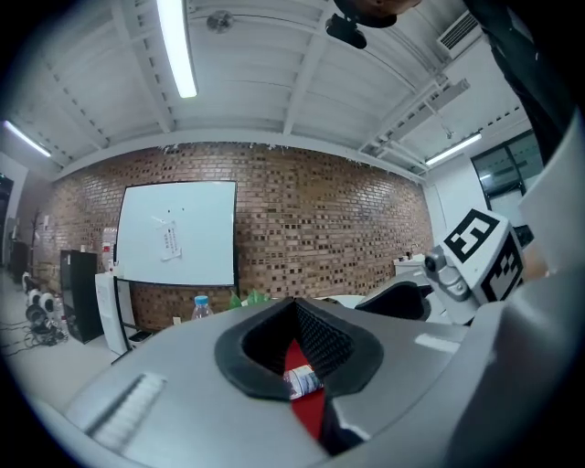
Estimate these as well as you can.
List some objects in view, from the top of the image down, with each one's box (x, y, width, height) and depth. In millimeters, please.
white cabinet: [393, 254, 32, 21]; 1568 mm
clear bottle blue cap: [195, 295, 13, 10]; 271 mm

